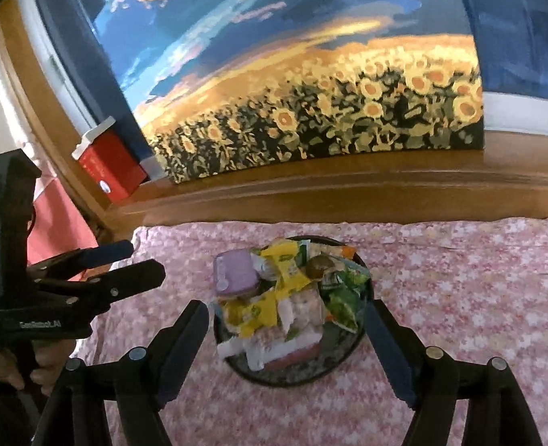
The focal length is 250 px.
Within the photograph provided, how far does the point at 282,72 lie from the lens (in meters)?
0.232

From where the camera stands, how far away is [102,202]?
634 millimetres

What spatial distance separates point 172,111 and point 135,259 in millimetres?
322

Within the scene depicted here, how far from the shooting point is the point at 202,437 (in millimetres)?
173

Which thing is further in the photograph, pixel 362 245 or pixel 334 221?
pixel 334 221

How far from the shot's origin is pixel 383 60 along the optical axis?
18.0 centimetres

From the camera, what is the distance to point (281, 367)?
8.03 inches

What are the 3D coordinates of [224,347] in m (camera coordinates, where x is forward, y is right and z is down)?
(0.222, -0.052, 0.124)

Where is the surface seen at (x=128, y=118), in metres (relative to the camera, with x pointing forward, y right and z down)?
(0.520, -0.378, -0.273)

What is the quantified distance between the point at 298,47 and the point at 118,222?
0.666 metres

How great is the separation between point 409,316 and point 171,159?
42.5 cm

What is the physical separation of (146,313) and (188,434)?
0.211 m

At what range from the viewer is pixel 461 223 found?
7.81 inches

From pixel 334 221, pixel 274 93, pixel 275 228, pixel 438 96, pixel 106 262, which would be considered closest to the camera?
pixel 438 96

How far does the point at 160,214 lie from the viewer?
462 mm

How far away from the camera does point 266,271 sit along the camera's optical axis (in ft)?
0.771

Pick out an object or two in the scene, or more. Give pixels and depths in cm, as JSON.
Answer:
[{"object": "tray", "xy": [287, 376], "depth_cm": 19.3}, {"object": "green packet", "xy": [345, 296], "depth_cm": 20.1}]

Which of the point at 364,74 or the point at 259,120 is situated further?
the point at 259,120
